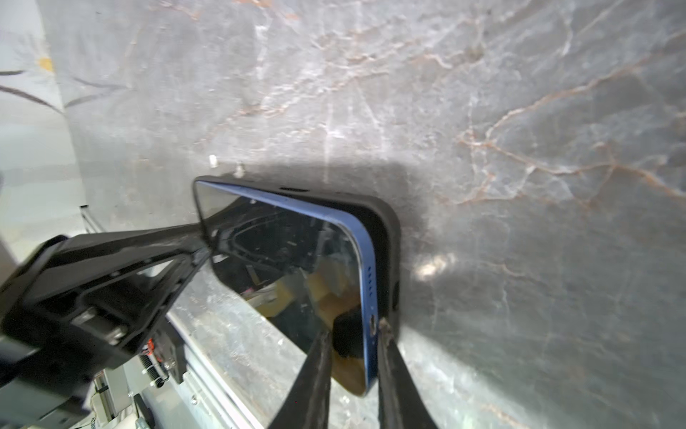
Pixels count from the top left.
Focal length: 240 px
- Is the camera more than 20 cm away from the black phone case @ (388, 230)?
- nope
- Distance, the black phone case @ (388, 230) to the spot at (267, 200)?
- around 5.7 cm
- Work out how far the spot at (152, 316) is from the spot at (454, 337).
- around 19.0 cm
- Compare the spot at (313, 101) with the spot at (181, 75): which one is closer to the camera?
- the spot at (313, 101)
- Tell me the distance from the camera to the spot at (152, 316).
- around 16.4 cm
